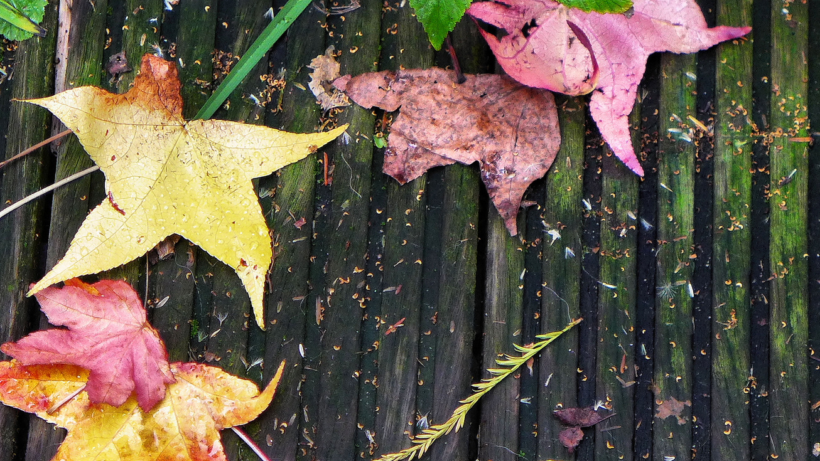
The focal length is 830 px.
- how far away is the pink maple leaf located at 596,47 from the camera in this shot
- about 0.311 m
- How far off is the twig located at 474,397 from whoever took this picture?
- about 0.311 m
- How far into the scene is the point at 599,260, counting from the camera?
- about 0.318 m
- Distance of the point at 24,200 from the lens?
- about 0.322 m
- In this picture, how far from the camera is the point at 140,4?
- about 0.330 m
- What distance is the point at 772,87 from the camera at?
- about 0.319 m
